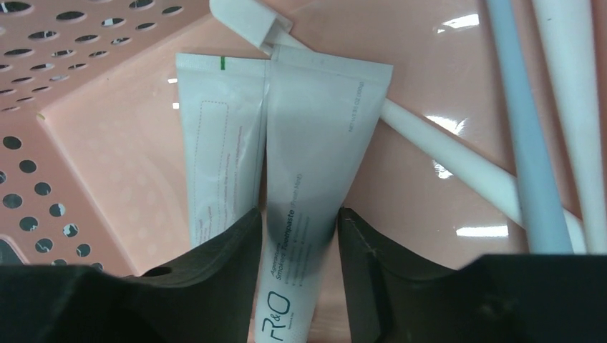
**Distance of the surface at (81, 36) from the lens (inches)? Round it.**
That's 5 inches.

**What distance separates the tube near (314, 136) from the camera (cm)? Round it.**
About 12 centimetres.

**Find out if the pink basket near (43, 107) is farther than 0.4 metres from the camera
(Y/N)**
N

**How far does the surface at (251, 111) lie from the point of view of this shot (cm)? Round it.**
It's about 13 centimetres away.

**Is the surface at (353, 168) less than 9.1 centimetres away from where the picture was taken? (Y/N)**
N

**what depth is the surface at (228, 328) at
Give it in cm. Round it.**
About 8 centimetres from the camera.

